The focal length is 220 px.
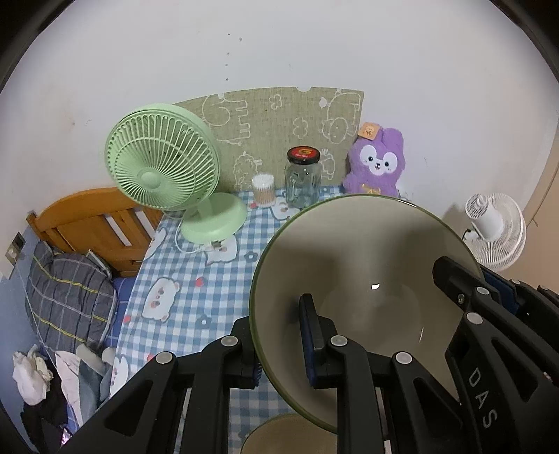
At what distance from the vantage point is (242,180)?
55.8 centimetres

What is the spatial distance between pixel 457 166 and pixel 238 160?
692 mm

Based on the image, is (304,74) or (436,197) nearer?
(304,74)

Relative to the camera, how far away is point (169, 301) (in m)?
0.373

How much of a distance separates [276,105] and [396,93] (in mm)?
294

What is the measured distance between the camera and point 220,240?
46.8cm

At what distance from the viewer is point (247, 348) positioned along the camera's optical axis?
0.077 metres

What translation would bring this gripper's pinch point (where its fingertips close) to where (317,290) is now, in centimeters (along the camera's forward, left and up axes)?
(0.2, -2.2, 0.6)

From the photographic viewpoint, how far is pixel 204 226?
475mm

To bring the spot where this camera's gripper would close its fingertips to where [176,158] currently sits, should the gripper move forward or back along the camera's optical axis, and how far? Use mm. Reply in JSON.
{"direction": "forward", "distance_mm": 134}

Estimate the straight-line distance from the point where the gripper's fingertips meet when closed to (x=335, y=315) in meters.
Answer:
0.039

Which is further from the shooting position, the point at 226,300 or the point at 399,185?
the point at 399,185

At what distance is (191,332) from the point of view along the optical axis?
334 mm

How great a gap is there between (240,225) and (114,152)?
0.321 meters

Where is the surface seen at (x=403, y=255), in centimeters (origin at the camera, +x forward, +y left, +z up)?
(12.6, -8.0, -0.7)

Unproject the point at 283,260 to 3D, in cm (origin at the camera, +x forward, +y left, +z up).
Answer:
(10.8, -0.1, -0.8)

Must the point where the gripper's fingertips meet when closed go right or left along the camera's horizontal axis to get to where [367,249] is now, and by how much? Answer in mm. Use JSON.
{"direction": "right", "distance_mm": 56}

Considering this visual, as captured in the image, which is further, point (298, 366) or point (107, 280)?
point (107, 280)

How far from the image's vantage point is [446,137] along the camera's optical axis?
0.429 m

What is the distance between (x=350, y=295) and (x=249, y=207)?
1.439 ft

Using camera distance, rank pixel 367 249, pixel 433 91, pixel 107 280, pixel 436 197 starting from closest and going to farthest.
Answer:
pixel 367 249 → pixel 433 91 → pixel 436 197 → pixel 107 280

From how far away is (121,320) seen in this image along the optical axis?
0.634 metres

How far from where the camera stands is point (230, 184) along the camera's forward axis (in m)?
0.567

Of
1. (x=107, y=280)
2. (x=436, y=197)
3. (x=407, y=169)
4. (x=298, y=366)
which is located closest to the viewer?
(x=298, y=366)

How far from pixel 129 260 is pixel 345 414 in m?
0.983

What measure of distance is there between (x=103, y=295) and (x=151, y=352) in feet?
1.920

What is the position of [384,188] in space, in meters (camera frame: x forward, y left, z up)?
(0.443, -0.235, 0.128)
